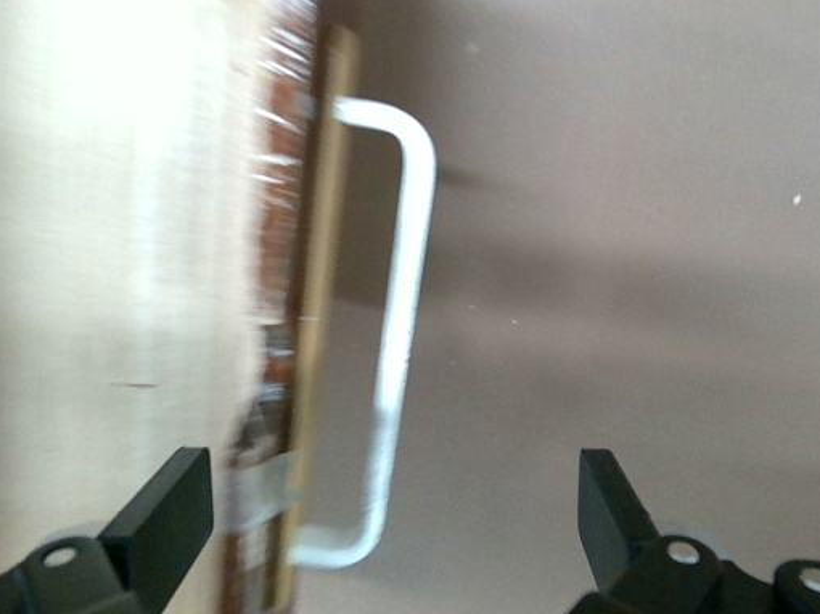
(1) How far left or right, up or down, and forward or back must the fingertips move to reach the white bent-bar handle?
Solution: left by 3 centimeters, down by 6 centimeters, forward by 6 centimeters
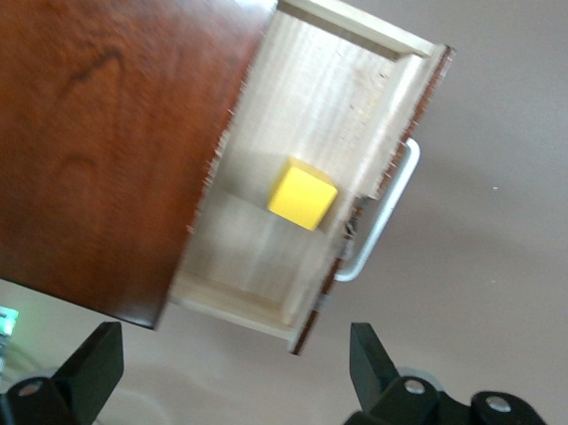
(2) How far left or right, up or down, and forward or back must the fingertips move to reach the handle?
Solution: right by 14 centimeters, up by 3 centimeters, forward by 23 centimeters
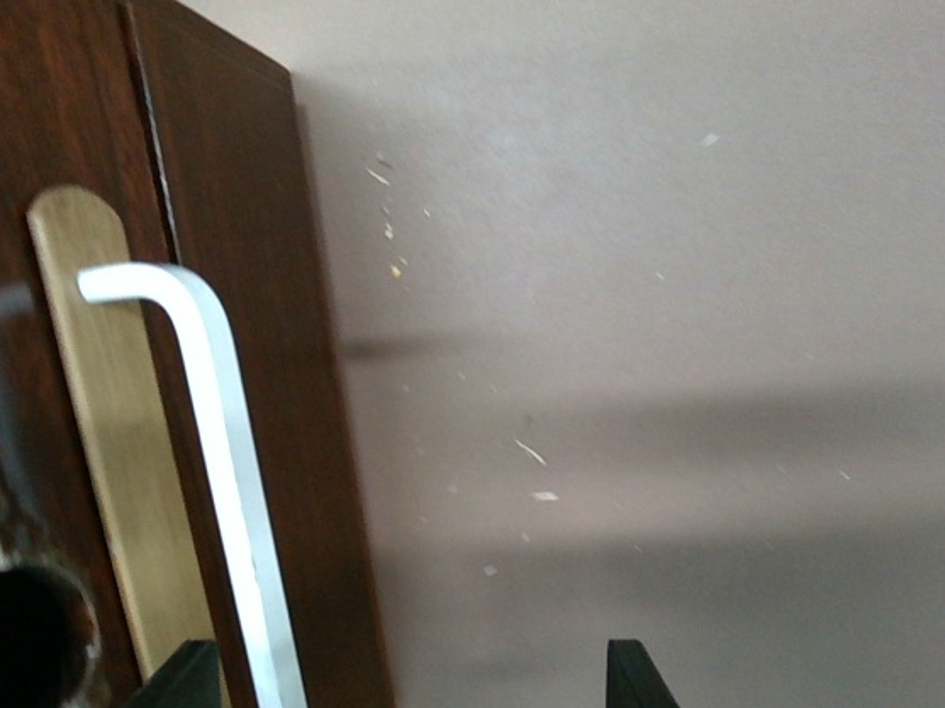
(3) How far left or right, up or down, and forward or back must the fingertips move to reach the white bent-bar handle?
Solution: left by 6 centimeters, up by 9 centimeters, forward by 0 centimeters
